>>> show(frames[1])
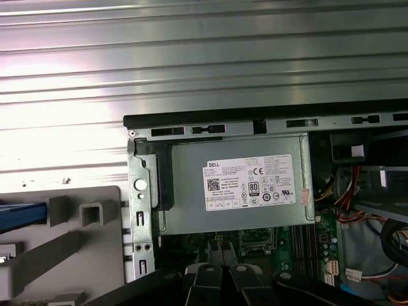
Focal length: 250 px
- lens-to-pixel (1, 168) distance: 37 centimetres
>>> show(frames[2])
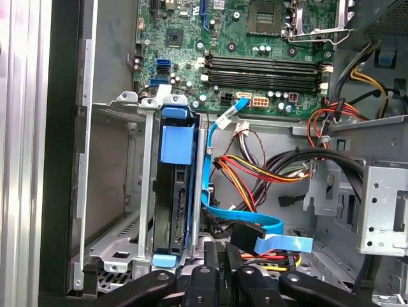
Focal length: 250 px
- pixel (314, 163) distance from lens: 27 centimetres
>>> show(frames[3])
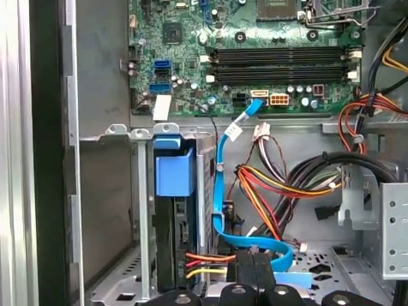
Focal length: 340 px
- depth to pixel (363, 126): 32 centimetres
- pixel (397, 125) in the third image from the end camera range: 21 centimetres
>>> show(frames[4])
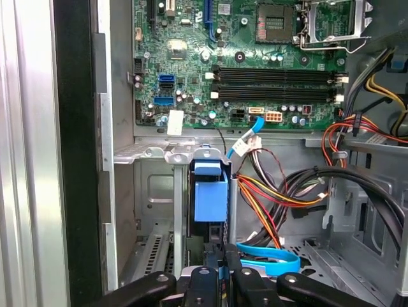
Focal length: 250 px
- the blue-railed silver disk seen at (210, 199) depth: 16 centimetres
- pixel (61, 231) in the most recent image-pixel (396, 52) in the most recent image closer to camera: pixel (61, 231) in the most recent image
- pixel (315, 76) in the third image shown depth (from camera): 33 centimetres
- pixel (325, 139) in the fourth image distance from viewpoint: 30 centimetres
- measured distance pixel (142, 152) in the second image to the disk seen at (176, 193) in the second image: 17 centimetres
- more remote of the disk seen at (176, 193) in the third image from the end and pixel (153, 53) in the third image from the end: pixel (153, 53) in the third image from the end
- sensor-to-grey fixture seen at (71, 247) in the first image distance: 34 centimetres
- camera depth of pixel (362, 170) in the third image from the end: 22 centimetres
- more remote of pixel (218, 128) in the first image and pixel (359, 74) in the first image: pixel (359, 74) in the first image
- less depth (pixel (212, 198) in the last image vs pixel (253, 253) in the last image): pixel (212, 198) in the last image
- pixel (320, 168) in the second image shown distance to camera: 27 centimetres
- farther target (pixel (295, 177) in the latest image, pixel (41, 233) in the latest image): pixel (295, 177) in the latest image
